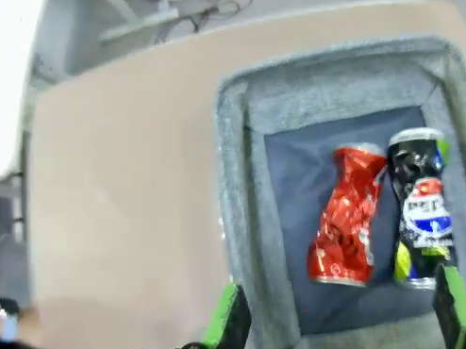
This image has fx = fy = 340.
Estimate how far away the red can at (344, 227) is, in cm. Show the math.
Real size ≈ 11.8 cm
Opposite edges: (337, 283), (356, 144)
Apparent size = √((356 − 337)² + (283 − 144)²) = 140 px
Distance from the camera = focal length × real size ÷ apparent size = 340 × 11.8 ÷ 140 = 28.7 cm
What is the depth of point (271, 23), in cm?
37.3
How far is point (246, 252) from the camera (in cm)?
26.9
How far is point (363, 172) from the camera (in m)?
0.284
